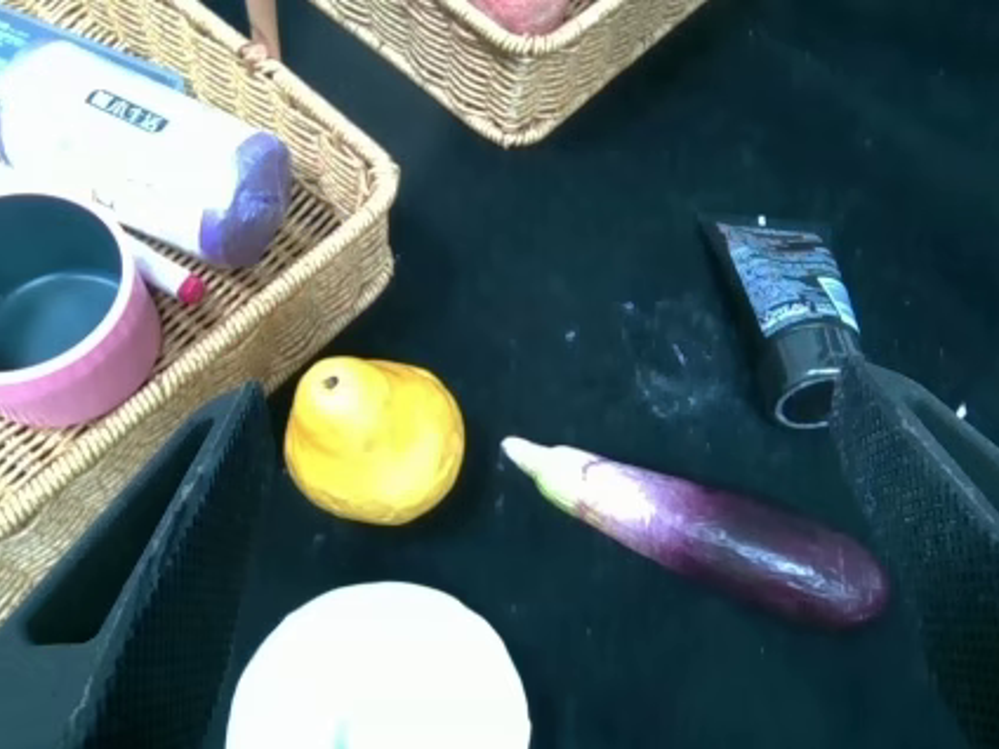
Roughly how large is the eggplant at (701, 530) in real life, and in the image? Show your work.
Actual size ≈ 16.8 cm
Opposite edges: (508, 456), (886, 602)
Apparent size = √((886 − 508)² + (602 − 456)²) = 405 px
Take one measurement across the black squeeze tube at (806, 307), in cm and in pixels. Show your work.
Actual size ≈ 5.2 cm
Opposite edges: (744, 328), (847, 294)
Apparent size = √((847 − 744)² + (328 − 294)²) = 108 px
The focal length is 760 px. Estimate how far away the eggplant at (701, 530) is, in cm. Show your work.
Distance from the camera = focal length × actual size / apparent size = 760 × 16.8 / 405 = 31.5 cm
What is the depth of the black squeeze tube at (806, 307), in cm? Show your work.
Distance from the camera = focal length × actual size / apparent size = 760 × 5.2 / 108 = 36.6 cm
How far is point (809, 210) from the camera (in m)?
0.433
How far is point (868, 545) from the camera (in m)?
0.356
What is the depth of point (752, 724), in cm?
31.6
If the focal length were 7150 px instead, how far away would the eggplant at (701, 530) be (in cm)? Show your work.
Distance from the camera = focal length × actual size / apparent size = 7150 × 16.8 / 405 = 296.6 cm
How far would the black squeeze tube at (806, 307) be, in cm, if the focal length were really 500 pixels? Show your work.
Distance from the camera = focal length × actual size / apparent size = 500 × 5.2 / 108 = 24.1 cm
